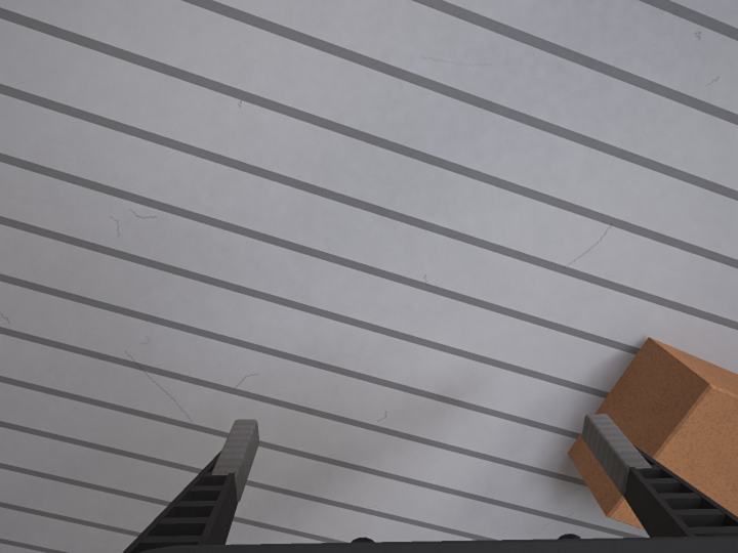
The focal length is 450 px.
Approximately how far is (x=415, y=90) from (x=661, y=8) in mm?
82

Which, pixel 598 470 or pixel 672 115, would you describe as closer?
pixel 672 115

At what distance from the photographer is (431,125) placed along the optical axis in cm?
15.6

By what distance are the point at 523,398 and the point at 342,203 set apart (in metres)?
0.112

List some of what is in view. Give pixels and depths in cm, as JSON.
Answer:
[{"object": "box", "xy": [670, 426], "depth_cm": 15.9}]

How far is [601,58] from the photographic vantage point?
150 mm

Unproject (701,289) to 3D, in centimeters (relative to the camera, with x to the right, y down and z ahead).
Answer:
(13.0, 0.5, 17.8)

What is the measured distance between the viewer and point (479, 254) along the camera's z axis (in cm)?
17.1

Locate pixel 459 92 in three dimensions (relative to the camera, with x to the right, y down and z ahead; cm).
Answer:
(3.0, -6.2, 15.2)

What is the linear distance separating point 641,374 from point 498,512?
0.304 feet

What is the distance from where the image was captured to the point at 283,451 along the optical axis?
0.200 m

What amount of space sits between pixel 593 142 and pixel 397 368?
4.39 inches

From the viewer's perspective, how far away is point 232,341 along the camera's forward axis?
182 millimetres

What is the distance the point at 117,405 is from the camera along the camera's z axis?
191 millimetres

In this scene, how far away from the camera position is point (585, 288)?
6.96 inches

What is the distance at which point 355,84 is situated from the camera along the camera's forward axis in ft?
0.495

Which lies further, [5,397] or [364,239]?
[5,397]

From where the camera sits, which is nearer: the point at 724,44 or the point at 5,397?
the point at 724,44
